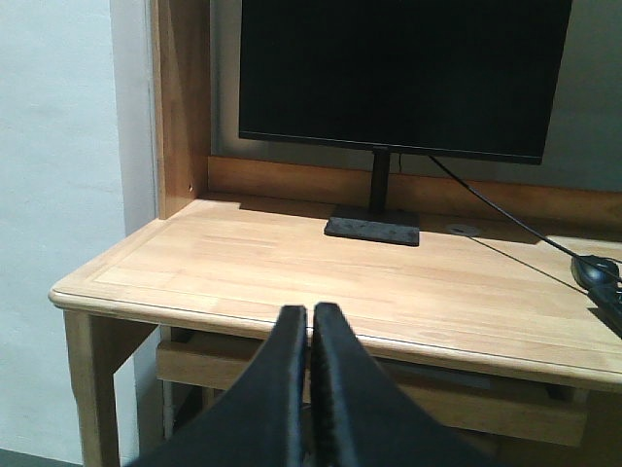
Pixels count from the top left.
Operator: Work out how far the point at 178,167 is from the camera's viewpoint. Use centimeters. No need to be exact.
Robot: Around 91 centimeters.
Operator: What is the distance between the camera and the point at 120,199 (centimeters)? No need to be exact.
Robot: Close to 87 centimeters.
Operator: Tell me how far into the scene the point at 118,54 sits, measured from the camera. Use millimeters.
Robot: It's 806 millimeters away.
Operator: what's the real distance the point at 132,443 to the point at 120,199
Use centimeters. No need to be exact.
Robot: The distance is about 56 centimeters.
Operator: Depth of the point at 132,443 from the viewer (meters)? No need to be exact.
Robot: Depth: 1.06 meters.
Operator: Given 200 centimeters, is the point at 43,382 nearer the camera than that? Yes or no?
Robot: Yes
